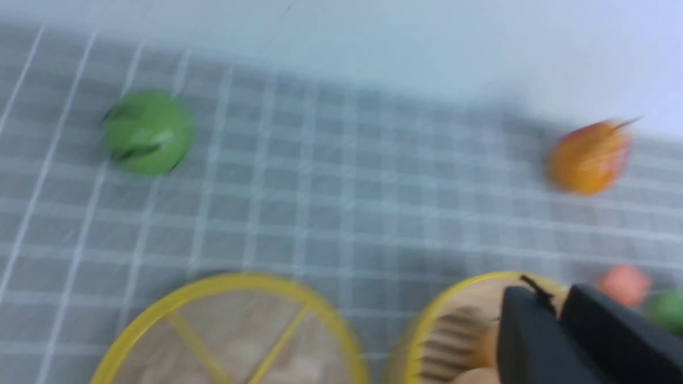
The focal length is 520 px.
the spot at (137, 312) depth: 45.1 cm
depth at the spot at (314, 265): 52.2 cm
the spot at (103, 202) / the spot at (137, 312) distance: 11.8 cm
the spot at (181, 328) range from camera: 43.0 cm
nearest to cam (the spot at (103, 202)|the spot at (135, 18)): The spot at (103, 202)
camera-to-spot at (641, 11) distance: 58.3 cm
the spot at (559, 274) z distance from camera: 60.1 cm
